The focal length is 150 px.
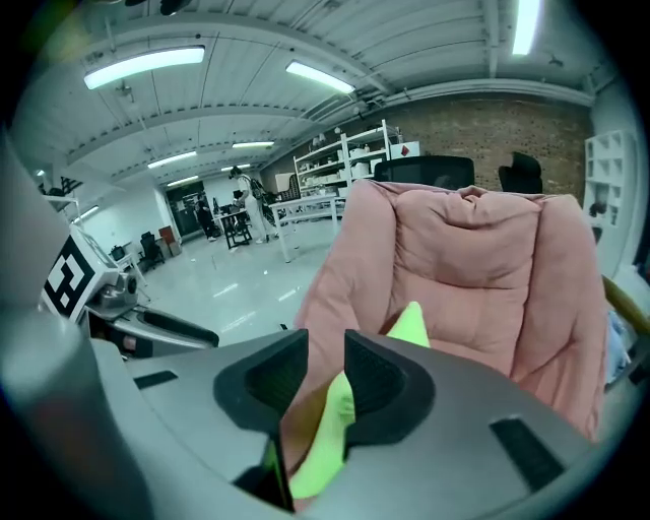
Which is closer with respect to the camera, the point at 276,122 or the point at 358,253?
the point at 358,253

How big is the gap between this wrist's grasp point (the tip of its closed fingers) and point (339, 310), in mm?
197

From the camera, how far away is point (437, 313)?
302 mm

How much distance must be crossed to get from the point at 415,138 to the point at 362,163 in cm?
121.4

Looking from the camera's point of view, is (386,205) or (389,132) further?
(389,132)

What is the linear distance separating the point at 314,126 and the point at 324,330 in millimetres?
5391

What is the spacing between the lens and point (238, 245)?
10.699ft

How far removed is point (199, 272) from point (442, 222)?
3174mm

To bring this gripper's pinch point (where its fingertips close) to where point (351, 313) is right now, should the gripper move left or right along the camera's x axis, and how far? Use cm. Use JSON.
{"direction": "right", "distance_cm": 6.1}

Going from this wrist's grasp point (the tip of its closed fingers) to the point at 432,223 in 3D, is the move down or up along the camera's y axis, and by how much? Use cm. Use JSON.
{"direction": "up", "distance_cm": 12.7}

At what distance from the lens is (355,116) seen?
2.821m

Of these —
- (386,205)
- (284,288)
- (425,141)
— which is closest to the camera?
(386,205)

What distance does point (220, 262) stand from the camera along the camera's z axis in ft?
8.222

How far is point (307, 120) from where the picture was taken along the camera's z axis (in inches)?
117.98

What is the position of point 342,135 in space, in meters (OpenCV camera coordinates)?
(0.356, -2.580, 2.759)

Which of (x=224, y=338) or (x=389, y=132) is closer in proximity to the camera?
(x=224, y=338)

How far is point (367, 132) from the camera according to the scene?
238.3 centimetres

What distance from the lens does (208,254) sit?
3.135 m

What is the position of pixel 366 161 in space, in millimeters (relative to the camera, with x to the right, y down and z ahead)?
(889, -2110, 3041)

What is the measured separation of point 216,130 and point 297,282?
4.257 m

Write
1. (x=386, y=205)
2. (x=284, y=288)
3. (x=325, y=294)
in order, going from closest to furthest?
(x=325, y=294)
(x=386, y=205)
(x=284, y=288)

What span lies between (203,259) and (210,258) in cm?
23.4

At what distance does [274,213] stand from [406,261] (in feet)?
5.597

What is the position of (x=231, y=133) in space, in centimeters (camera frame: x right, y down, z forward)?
(-254.3, -331.3, 306.6)

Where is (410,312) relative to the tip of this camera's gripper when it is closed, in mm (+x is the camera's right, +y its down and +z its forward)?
(166, 51, 152)

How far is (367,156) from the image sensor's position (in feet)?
8.981

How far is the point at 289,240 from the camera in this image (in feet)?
9.918
